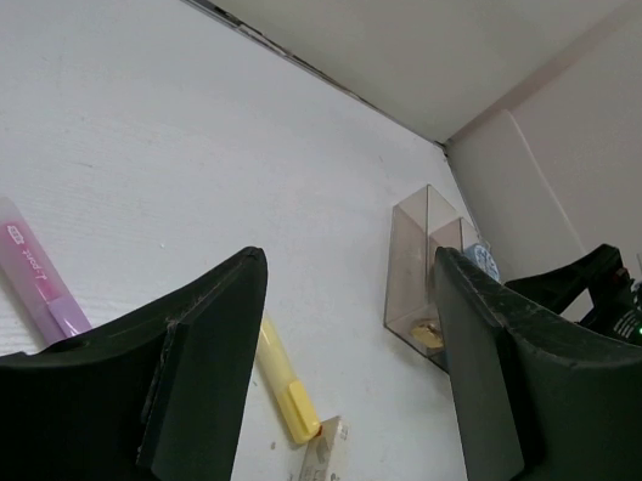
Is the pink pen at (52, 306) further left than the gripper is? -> Yes
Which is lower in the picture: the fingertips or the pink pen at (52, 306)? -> The pink pen at (52, 306)
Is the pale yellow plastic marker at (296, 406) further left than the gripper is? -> Yes
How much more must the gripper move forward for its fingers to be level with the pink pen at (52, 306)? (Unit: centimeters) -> Approx. 4.5 cm
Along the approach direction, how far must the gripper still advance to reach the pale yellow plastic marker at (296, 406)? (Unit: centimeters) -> Approx. 2.8 cm
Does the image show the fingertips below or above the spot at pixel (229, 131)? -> Below
